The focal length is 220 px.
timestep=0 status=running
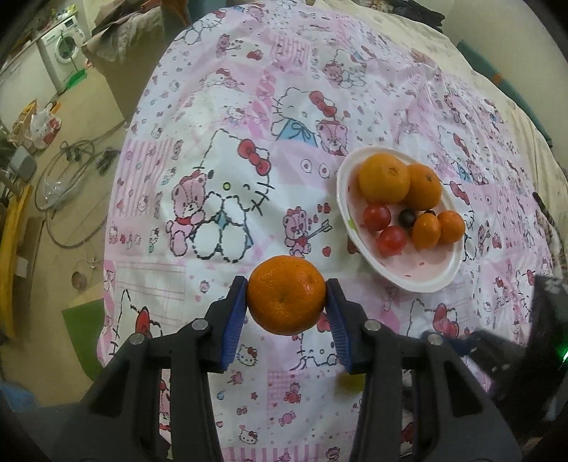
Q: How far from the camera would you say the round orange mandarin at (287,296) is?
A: About 10.2 cm
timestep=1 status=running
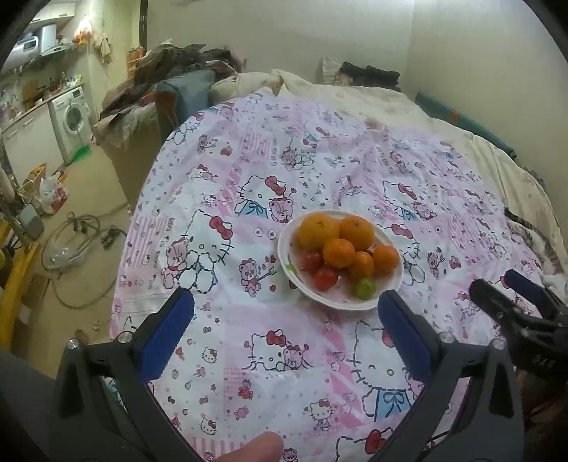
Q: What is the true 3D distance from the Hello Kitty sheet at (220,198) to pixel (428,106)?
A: About 154.2 cm
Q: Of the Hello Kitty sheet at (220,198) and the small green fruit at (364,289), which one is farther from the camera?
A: The Hello Kitty sheet
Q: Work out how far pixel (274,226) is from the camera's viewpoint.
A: About 35.7 cm
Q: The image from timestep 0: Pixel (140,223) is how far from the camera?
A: About 20.2 cm
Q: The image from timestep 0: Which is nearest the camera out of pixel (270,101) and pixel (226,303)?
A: Pixel (226,303)
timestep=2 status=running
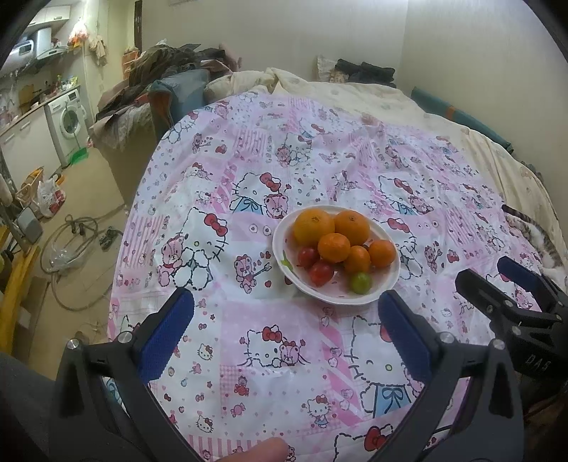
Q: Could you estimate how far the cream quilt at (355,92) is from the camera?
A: About 110.6 cm
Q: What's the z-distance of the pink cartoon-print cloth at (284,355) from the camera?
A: About 21.8 cm
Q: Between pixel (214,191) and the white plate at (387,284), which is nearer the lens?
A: The white plate at (387,284)
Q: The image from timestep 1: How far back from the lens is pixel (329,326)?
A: About 25.4 cm
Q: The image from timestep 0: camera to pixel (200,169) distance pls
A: About 20.0 cm
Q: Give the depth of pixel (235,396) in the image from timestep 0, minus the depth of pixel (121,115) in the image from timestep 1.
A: -38.8 cm
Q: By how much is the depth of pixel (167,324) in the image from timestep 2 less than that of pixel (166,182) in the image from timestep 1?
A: 31.4 cm
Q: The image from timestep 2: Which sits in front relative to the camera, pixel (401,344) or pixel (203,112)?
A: Pixel (401,344)
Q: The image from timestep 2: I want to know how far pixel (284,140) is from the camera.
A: About 54.9 cm
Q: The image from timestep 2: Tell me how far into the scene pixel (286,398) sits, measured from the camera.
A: About 17.7 cm
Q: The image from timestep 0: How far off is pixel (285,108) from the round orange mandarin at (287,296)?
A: About 25.5 cm
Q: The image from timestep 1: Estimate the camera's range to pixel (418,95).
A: About 118.3 cm
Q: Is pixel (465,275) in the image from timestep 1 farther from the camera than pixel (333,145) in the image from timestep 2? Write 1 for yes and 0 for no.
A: 0
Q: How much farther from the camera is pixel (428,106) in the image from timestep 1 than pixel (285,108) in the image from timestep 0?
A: 83.2 cm
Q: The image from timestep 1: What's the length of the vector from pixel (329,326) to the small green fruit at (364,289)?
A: About 6.9 cm
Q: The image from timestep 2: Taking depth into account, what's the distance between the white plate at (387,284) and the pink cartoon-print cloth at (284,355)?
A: About 16.8 cm
